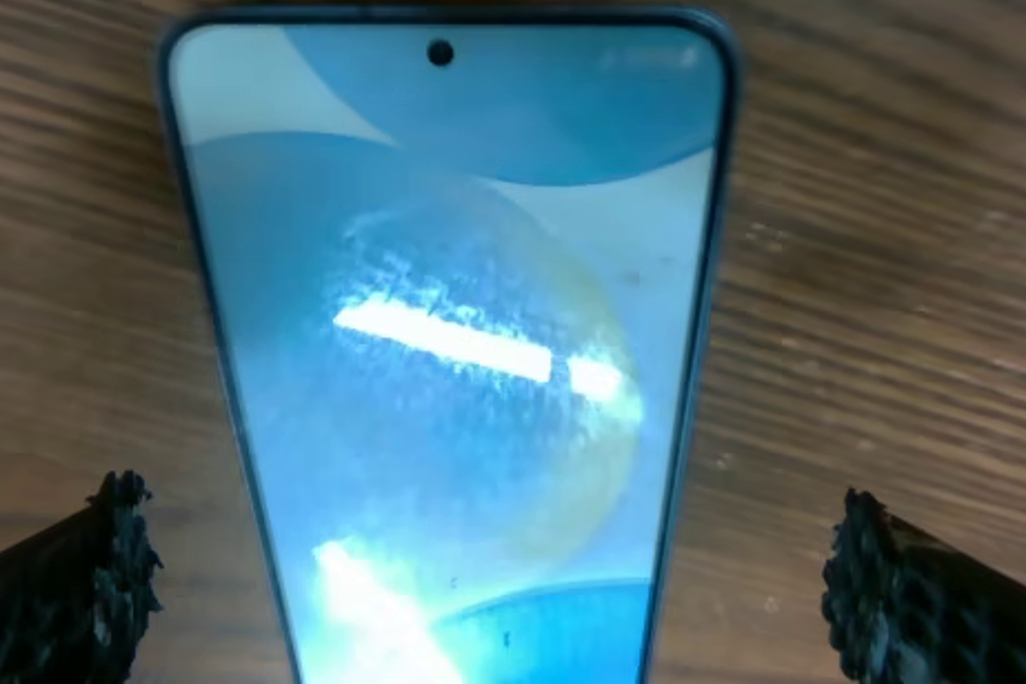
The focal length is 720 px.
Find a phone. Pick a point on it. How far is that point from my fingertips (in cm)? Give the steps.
Where the fingertips would meet: pixel (492, 540), depth ≈ 9.5 cm
Phone: pixel (449, 163), depth ≈ 9.6 cm
Forward = object depth - fingertip depth = 9.6 - 9.5 = 0.1 cm
Right of the fingertips ≈ -0.6 cm
Down from the fingertips ≈ -5.0 cm
Distance = √(forward² + right² + down²) = √(0.1² + (-0.6)² + (-5.0)²) = 5.0 cm
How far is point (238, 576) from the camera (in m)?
0.151
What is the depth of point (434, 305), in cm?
10.7
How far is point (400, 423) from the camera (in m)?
0.119
